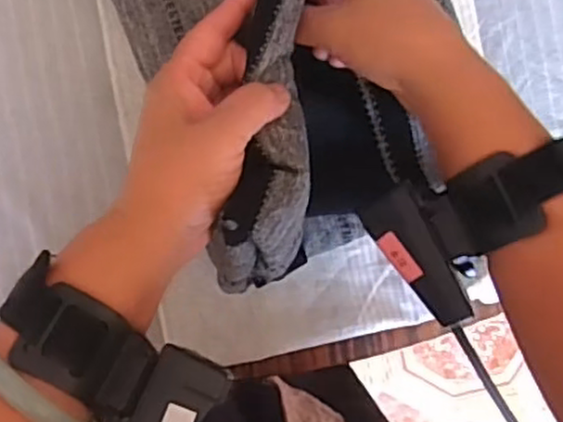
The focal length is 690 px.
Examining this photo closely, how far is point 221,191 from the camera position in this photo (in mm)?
304

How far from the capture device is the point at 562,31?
44.1 cm

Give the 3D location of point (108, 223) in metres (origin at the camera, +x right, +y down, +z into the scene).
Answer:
(-0.075, 0.005, 0.296)

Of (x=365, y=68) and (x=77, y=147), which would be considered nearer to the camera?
(x=365, y=68)

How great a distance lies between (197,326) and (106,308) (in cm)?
15.0

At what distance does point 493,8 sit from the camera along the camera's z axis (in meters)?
0.433

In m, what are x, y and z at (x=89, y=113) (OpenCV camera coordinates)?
(-0.115, -0.058, 0.402)

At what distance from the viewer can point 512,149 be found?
28.8 centimetres

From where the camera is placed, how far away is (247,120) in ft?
0.998

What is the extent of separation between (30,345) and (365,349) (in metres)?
0.236

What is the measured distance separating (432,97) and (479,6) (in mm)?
162

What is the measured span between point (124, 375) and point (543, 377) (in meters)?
0.177

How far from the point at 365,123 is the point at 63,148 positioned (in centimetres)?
17.9

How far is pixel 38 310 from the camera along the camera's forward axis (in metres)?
0.277

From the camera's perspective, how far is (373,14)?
0.324 m

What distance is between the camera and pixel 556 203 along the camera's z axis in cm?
28.2

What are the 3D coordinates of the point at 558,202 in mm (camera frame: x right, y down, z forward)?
(111, -4, 282)

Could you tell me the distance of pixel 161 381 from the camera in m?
0.290

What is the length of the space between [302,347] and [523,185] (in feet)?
0.642
